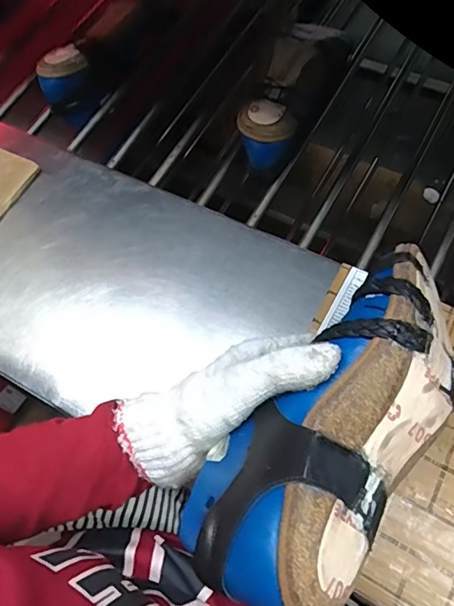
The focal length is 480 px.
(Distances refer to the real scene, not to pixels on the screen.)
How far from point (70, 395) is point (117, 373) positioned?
44 millimetres

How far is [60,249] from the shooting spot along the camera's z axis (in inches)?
18.96

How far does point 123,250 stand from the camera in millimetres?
476

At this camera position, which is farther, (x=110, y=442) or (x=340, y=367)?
(x=110, y=442)

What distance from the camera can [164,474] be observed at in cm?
29.2

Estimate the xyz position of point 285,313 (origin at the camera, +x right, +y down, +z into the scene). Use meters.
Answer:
(0.052, 0.009, 0.426)

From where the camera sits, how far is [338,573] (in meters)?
0.212

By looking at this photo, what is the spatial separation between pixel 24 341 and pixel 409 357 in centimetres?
33.8

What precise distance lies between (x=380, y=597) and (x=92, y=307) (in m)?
0.328

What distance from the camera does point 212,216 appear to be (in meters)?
0.490

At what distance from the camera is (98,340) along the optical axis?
437mm

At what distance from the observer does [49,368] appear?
432 mm

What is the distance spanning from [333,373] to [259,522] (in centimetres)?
8.5

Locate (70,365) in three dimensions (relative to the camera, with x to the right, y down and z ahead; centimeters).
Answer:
(-14.0, 5.6, 43.1)

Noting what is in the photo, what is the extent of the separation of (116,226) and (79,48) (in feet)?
0.850

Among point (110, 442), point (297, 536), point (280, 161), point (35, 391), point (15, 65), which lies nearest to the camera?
point (297, 536)

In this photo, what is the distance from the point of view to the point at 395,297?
0.270 metres

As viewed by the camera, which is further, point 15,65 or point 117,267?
point 15,65

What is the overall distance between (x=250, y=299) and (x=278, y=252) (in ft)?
0.191

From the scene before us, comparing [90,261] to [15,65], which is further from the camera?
[15,65]

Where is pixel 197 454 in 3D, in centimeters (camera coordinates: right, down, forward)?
(-1.8, 9.1, 28.9)

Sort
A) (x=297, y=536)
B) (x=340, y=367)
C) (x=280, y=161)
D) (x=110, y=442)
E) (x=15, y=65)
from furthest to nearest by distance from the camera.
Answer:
(x=15, y=65)
(x=280, y=161)
(x=110, y=442)
(x=340, y=367)
(x=297, y=536)

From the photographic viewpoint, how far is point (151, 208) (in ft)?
1.630
